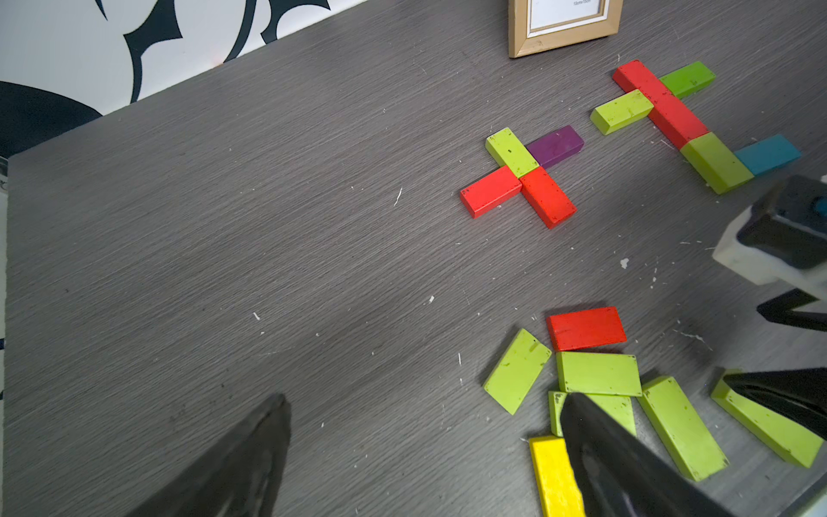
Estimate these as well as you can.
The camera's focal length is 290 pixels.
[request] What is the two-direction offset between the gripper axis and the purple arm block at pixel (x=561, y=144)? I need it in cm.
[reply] Right by 15.4 centimeters, up by 4.0 centimeters.
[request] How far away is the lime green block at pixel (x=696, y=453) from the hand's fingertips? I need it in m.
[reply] Approximately 0.254 meters.
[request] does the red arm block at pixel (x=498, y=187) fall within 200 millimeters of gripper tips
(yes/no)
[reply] No.
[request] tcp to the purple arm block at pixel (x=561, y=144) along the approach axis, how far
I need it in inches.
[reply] Approximately 10.6 inches.
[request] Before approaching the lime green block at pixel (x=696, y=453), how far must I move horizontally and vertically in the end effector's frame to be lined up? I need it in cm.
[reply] Right by 20.4 centimeters, down by 13.7 centimeters.
